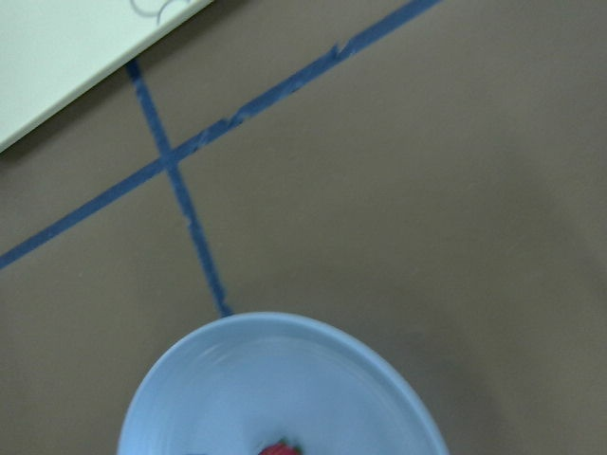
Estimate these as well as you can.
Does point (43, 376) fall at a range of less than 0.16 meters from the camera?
No.

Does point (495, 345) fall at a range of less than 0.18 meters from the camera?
No.

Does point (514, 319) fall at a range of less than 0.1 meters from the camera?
No.

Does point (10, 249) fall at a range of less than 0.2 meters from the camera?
No.

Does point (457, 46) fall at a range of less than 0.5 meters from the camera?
Yes.

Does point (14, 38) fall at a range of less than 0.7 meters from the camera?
Yes.

